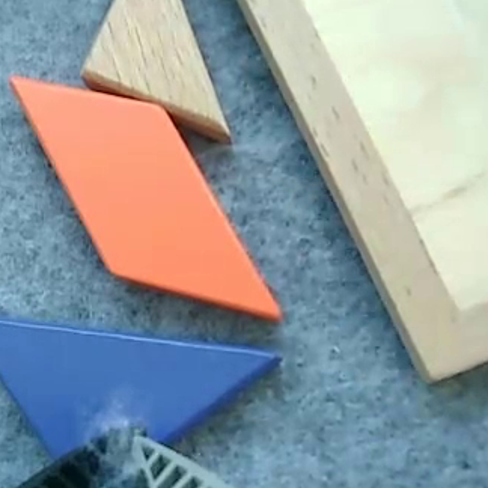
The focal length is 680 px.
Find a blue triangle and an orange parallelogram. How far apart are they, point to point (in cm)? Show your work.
Blue triangle: pixel (80, 383), depth: about 13.4 cm
Orange parallelogram: pixel (149, 211), depth: about 13.5 cm
Offset in the image plane: about 3.7 cm
Depth offset = 13.5 - 13.4 = 0.1 cm
Straight-line distance = sqrt(offset in the image plane^2 + depth offset^2) = sqrt(3.7^2 + 0.1^2) = 3.7 cm
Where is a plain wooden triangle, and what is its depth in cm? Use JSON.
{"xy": [146, 56], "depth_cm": 13.8}
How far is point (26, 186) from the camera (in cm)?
15.0
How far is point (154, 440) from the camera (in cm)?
13.0
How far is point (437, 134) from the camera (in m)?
0.131
